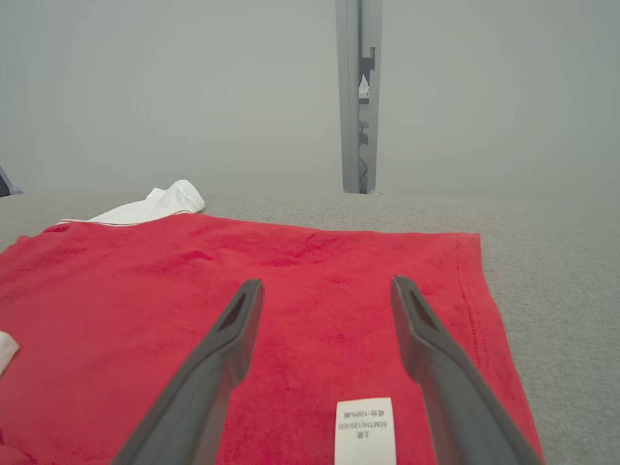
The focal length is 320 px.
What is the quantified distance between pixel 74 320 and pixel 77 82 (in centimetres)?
69.6

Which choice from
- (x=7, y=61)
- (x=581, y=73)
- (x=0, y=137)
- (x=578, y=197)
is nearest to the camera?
(x=581, y=73)

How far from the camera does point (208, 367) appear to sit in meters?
0.068

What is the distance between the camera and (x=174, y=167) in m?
0.755

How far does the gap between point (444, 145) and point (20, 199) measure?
0.687m

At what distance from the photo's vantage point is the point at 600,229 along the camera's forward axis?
0.907 ft

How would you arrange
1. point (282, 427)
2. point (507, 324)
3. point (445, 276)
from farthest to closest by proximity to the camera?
1. point (445, 276)
2. point (507, 324)
3. point (282, 427)

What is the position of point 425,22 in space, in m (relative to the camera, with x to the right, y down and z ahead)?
(0.180, -0.327, 0.511)

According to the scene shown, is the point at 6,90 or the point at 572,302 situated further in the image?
the point at 6,90

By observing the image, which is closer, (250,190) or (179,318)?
(179,318)

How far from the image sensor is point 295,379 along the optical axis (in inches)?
6.32

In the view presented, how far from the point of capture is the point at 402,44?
534mm

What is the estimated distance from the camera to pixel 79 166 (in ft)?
2.690

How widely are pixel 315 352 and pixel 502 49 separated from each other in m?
0.561

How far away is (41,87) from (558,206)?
3.249ft

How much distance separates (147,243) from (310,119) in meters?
0.431

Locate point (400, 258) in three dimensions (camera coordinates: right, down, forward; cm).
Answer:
(7.0, 2.0, 24.6)

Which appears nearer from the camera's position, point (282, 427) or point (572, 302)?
point (282, 427)

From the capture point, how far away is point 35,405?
16.7 centimetres

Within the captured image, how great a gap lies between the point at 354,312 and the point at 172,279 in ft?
0.474

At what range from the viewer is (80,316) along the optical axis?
0.222m

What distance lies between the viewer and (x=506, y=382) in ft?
0.492

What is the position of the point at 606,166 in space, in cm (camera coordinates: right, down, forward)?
(51.4, -11.6, 52.8)
